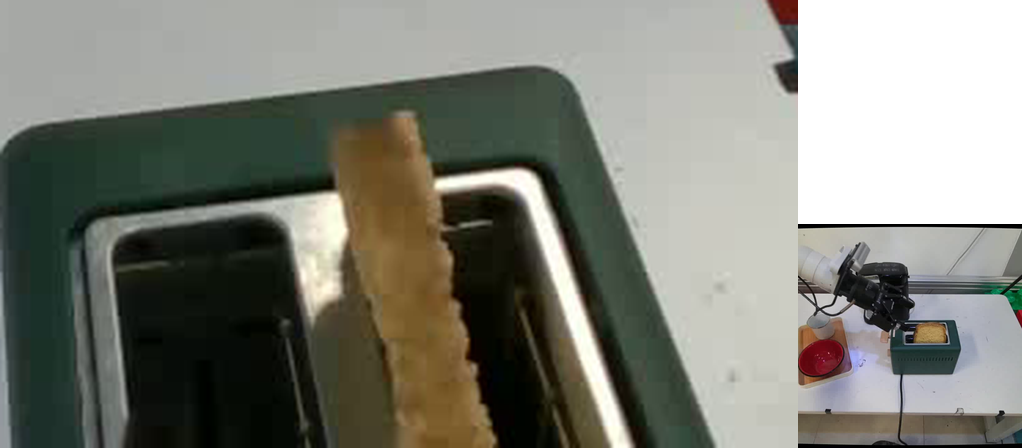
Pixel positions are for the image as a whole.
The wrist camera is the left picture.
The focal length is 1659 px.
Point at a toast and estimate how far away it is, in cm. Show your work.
Pixel: (430, 383)
Edges: (395, 434), (485, 409)
Apparent span = √((485 − 395)² + (434 − 409)²) = 93 px
True span ≈ 1.4 cm
Depth = focal length × true span ÷ apparent span = 1659 × 1.4 ÷ 93 = 25.0 cm
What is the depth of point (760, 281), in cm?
52.3
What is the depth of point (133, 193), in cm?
34.1
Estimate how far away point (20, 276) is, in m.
0.331
